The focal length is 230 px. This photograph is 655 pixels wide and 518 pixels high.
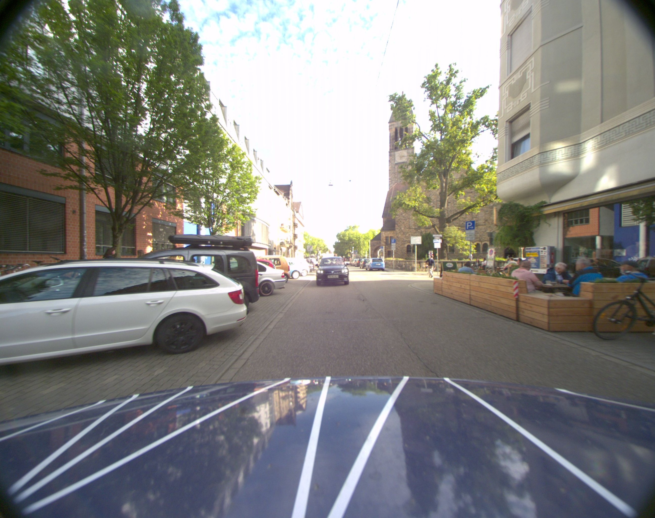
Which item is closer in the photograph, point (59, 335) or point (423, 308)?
point (59, 335)

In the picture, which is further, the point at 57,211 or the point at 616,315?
the point at 57,211

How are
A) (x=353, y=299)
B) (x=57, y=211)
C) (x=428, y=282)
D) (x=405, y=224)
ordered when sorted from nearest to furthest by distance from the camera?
(x=353, y=299)
(x=57, y=211)
(x=428, y=282)
(x=405, y=224)

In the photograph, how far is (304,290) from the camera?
11.8 meters

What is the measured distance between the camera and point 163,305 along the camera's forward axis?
352 cm

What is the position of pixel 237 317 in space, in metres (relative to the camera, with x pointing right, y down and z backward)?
(-1.64, 1.00, -4.12)

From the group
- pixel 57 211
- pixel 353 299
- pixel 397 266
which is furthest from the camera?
pixel 397 266

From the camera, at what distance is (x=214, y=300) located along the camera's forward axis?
154 inches

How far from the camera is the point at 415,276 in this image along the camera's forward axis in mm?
19011

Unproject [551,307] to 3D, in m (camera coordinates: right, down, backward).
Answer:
(4.30, 0.89, -4.44)

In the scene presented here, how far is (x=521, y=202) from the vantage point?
31.4ft

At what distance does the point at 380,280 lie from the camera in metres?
15.6

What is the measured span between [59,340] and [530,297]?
8.03 m

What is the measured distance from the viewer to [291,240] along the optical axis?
63639 millimetres

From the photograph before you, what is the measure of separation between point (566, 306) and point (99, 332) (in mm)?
7885

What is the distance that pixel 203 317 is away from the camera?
148 inches

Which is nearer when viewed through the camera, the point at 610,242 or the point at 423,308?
the point at 423,308

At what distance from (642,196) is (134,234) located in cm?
2116

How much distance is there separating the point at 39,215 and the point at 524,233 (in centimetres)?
1981

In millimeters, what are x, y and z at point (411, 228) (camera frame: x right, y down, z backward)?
(14759, -6003, -41127)

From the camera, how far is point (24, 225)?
8870 mm

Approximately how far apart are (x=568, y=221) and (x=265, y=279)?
11257 mm

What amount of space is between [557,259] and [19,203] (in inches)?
795
